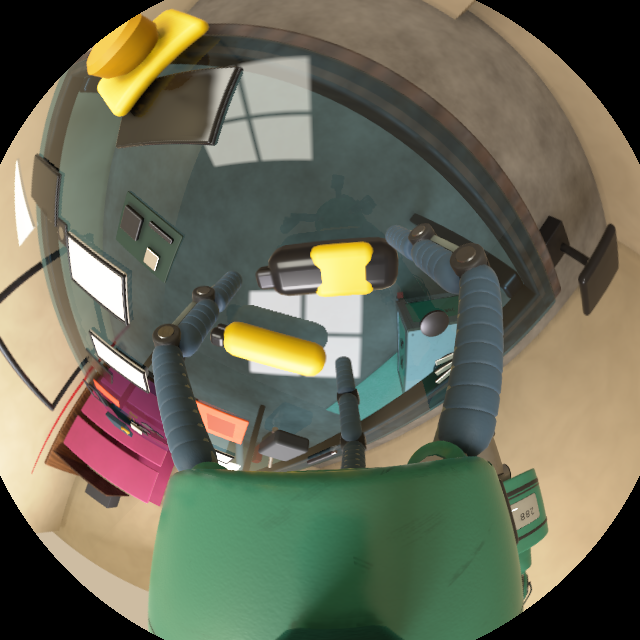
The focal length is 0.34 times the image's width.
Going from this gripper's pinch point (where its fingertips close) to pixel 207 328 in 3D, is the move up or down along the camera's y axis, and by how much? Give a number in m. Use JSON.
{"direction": "down", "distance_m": 0.022}

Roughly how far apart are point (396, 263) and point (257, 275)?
132 millimetres

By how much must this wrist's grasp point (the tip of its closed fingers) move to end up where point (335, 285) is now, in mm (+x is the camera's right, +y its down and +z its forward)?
(11, -15, 30)

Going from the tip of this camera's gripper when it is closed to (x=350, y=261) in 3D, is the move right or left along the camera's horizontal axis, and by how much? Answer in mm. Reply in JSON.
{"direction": "right", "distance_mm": 24}

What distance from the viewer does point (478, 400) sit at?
37 mm

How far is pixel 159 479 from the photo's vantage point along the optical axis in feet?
5.325

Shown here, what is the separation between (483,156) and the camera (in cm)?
15.4

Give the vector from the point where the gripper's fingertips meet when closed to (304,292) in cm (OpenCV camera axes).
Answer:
(-1.8, -0.9, 4.1)

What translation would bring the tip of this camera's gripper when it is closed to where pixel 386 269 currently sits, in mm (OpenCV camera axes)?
(57, -28, 17)

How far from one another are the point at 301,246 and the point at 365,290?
74mm

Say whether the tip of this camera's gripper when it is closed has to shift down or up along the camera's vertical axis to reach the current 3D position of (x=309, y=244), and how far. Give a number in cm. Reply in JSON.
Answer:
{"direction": "up", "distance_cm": 5.5}

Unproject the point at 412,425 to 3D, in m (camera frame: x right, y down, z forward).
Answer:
(0.986, 1.125, 1.951)

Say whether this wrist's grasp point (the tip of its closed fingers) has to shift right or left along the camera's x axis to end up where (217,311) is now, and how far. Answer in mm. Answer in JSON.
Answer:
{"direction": "left", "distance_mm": 62}

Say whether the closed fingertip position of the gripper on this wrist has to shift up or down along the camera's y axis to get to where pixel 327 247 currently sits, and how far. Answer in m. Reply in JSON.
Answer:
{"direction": "up", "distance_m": 0.046}

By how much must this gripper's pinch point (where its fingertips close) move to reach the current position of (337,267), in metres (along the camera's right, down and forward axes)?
(0.013, -0.029, 0.020)

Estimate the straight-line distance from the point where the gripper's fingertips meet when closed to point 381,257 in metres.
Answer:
0.065

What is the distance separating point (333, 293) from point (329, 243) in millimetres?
48

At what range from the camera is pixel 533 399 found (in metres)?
0.977

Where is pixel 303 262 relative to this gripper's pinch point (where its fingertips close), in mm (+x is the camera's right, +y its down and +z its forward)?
(-18, -34, 21)

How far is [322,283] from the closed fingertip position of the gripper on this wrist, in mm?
34
